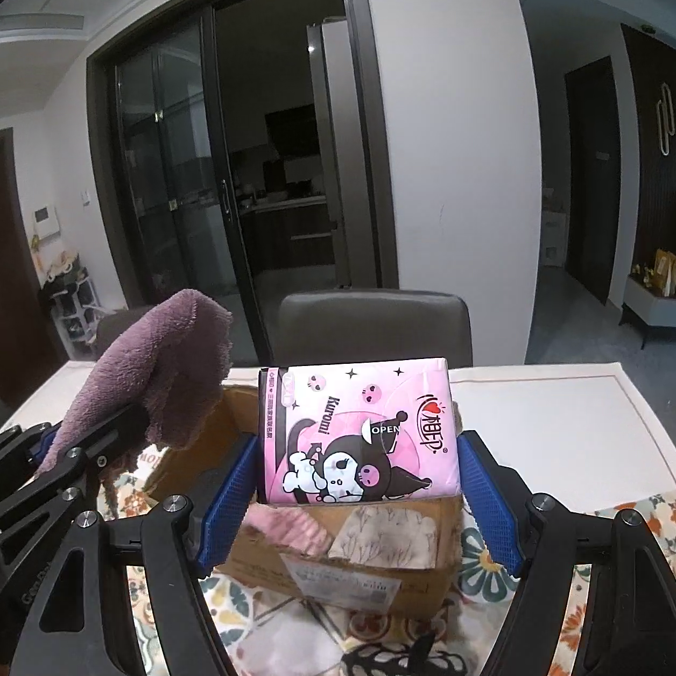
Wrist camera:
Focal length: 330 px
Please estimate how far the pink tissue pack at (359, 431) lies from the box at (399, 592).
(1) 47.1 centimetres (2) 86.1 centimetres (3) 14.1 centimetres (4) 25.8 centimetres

(3) 14.1 centimetres

